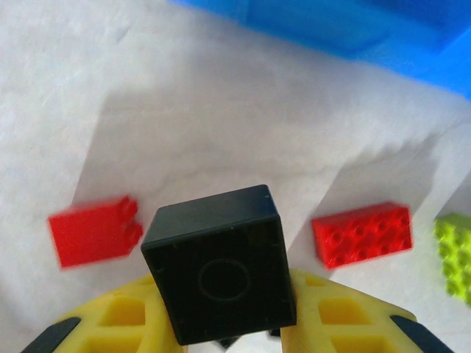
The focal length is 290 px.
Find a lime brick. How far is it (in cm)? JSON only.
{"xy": [458, 254], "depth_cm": 20.4}
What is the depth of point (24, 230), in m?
0.186
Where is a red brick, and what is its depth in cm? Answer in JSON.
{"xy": [94, 232], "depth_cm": 16.0}
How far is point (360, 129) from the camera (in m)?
0.203
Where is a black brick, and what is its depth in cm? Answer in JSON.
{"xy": [219, 257], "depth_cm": 6.6}
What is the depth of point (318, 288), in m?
0.075
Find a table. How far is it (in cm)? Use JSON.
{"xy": [221, 125], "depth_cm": 19.2}
